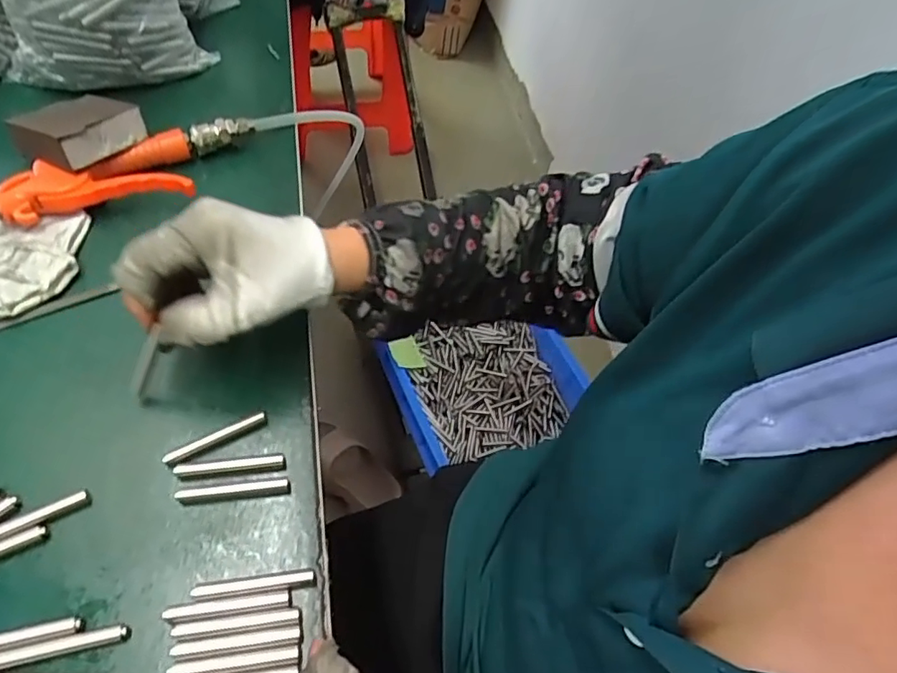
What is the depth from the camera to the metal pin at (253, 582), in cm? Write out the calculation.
Edges: (189, 593), (317, 576)
True span across the line of sight ≈ 6.2 cm
Span in the image = √((317 − 189)² + (593 − 576)²) = 129 px
Focal length ≈ 550 px
Depth = focal length × true span ÷ span in the image = 550 × 6.2 ÷ 129 = 26.4 cm
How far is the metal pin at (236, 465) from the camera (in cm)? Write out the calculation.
Edges: (172, 473), (286, 461)
True span across the line of sight ≈ 6.2 cm
Span in the image = √((286 − 172)² + (473 − 461)²) = 115 px
Depth = focal length × true span ÷ span in the image = 550 × 6.2 ÷ 115 = 29.7 cm
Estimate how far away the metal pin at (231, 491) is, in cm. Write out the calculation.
Edges: (175, 499), (290, 485)
True span across the line of sight ≈ 6.2 cm
Span in the image = √((290 − 175)² + (499 − 485)²) = 116 px
Depth = focal length × true span ÷ span in the image = 550 × 6.2 ÷ 116 = 29.4 cm
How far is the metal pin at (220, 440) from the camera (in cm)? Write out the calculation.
Edges: (163, 462), (266, 417)
True span across the line of sight ≈ 6.3 cm
Span in the image = √((266 − 163)² + (462 − 417)²) = 112 px
Depth = focal length × true span ÷ span in the image = 550 × 6.3 ÷ 112 = 30.9 cm
